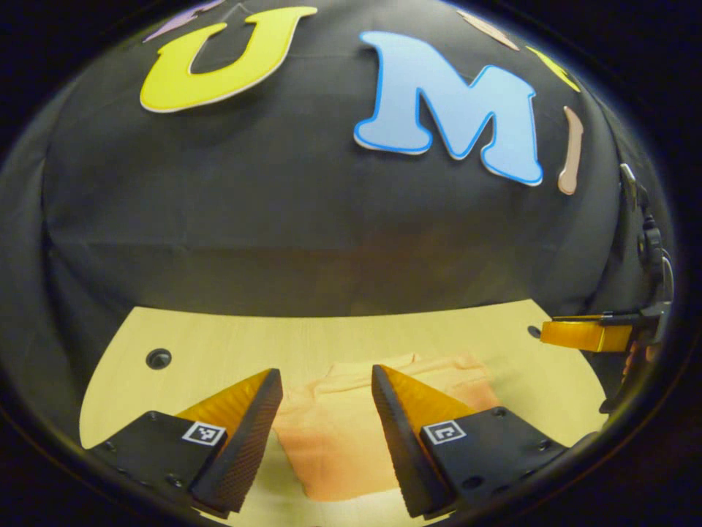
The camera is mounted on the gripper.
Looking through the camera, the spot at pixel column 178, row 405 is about twenty-two centimetres away.
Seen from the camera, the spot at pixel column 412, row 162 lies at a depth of thirty-five centimetres.
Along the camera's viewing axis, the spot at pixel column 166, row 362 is twenty-nine centimetres out.
